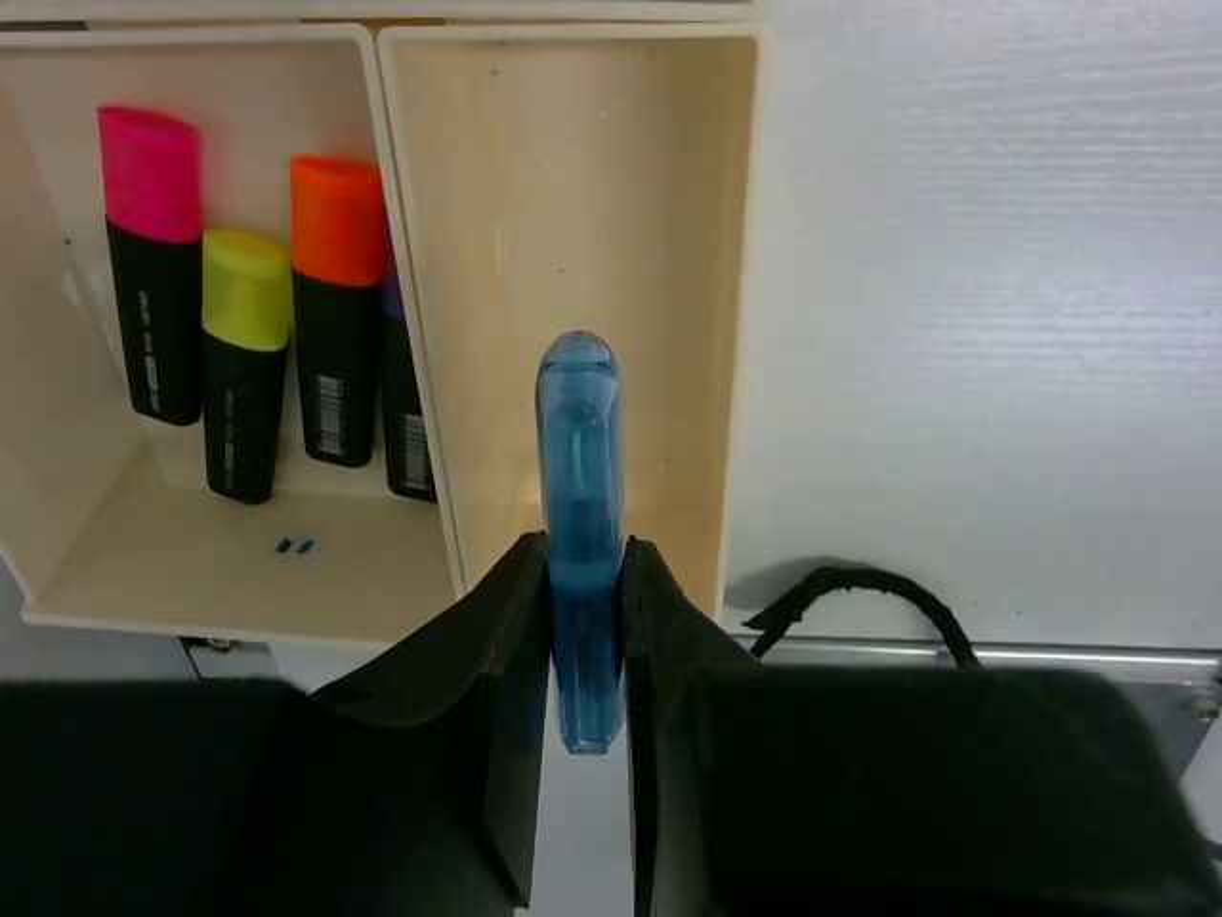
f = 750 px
Question: How wide must the gripper open to fit around the highlighter at pixel <149, 148>? In m, please. Reply in plain English.
Answer: Close to 0.027 meters.

Question: real length of the highlighter at pixel <149, 148>? In m, please. Reply in plain English.
Answer: I'd say 0.103 meters.

